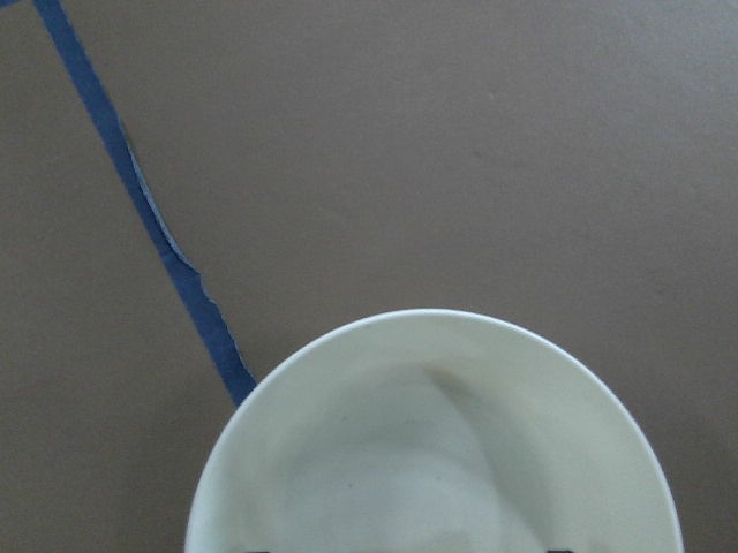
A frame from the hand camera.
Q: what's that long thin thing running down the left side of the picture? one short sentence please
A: it looks like a strip of blue tape with a torn edge.
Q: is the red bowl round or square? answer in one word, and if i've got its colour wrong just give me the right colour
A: white
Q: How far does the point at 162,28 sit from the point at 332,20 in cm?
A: 6.8 centimeters
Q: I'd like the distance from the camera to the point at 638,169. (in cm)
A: 20.9 centimeters
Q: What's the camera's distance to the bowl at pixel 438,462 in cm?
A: 18.4 centimeters
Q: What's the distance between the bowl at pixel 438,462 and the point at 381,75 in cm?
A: 14.9 centimeters
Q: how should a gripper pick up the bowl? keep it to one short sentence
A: pinch it gently by the rim, with one finger inside and one outside.
